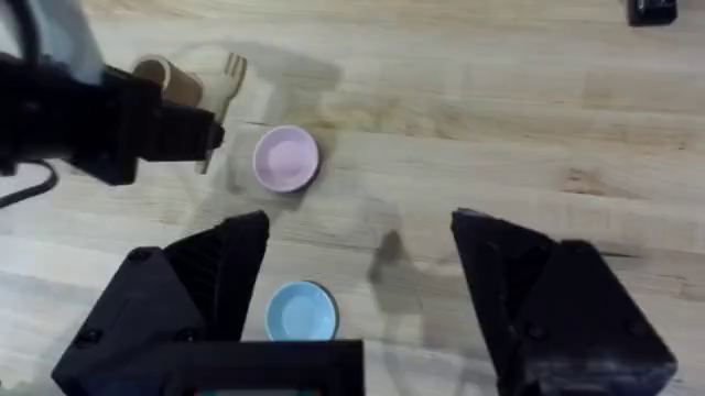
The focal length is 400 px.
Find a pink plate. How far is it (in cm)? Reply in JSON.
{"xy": [284, 161], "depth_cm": 47.3}
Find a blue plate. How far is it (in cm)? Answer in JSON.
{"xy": [302, 317], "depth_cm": 44.0}
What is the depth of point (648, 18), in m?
0.418
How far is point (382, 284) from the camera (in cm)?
43.5
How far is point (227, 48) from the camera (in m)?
0.517
